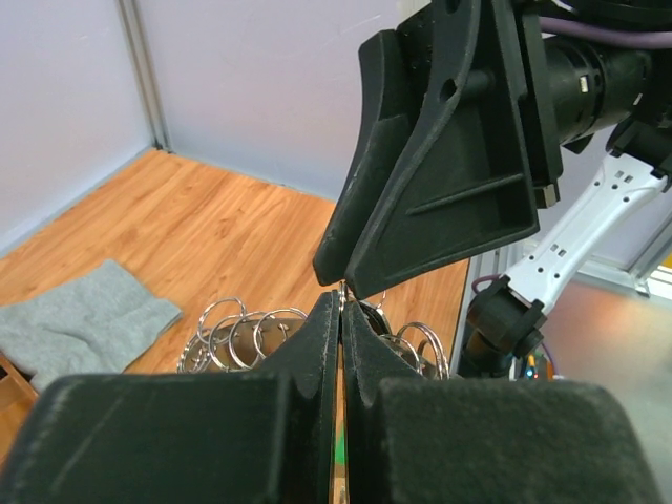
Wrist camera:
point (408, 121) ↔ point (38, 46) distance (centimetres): 72.0
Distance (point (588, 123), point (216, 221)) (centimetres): 65.3
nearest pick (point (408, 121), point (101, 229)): point (408, 121)
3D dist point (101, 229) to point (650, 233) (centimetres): 94.9
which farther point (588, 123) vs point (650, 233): point (650, 233)
